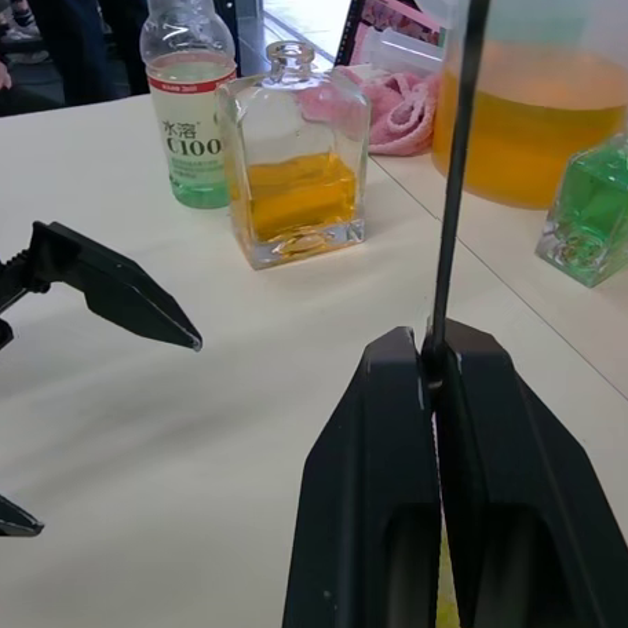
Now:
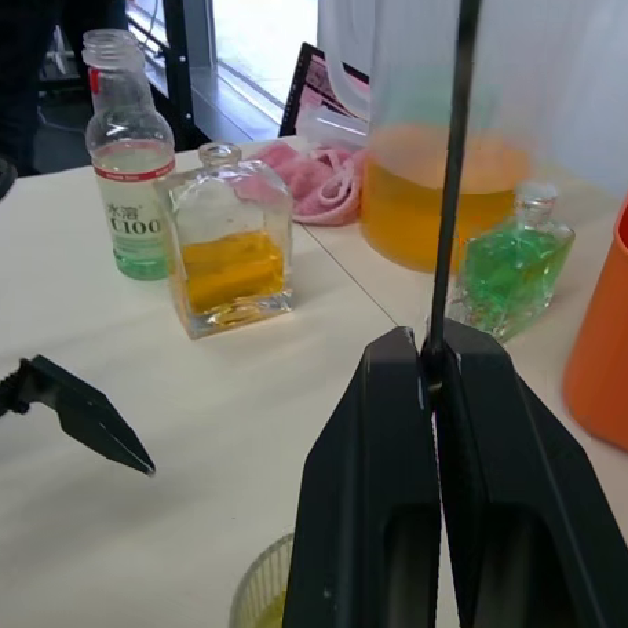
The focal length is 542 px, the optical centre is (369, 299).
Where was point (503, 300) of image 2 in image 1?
[601, 233]
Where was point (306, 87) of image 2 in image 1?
[361, 24]
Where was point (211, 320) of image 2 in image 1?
[275, 250]
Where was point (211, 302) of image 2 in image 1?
[275, 230]
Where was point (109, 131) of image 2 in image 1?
[166, 35]
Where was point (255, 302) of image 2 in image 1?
[322, 232]
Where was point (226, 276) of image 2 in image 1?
[293, 198]
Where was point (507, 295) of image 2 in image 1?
[606, 227]
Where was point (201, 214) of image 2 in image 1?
[268, 125]
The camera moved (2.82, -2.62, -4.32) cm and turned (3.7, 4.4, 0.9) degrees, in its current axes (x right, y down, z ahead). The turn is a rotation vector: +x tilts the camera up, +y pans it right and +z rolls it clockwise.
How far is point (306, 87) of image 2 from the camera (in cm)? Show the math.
In image 1: (361, 24)
Lens distortion: small
Without the rotation = (361, 24) rotated by (-3.7, -4.4, -0.9) degrees = (316, 66)
Disparity in y = 66 - 87 = -21 px
Pixels from centre = 66 - 299 = -233 px
Depth = (focal length · move down - pixels from centre · move ahead) / disparity = (542 · (-2.62) - (-233) · (-4.32)) / (-21) = (-1420.04 - 1006.56) / (-21) = -2426.6 / (-21) = 115.6 cm
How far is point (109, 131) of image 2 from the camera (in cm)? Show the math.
In image 1: (166, 35)
Lens distortion: small
Without the rotation = (166, 35) rotated by (-3.7, -4.4, -0.9) degrees = (120, 73)
Disparity in y = 73 - 131 = -58 px
Pixels from centre = 73 - 299 = -226 px
Depth = (focal length · move down - pixels from centre · move ahead) / disparity = (542 · (-2.62) - (-226) · (-4.32)) / (-58) = (-1420.04 - 976.32) / (-58) = -2396.36 / (-58) = 41.3 cm
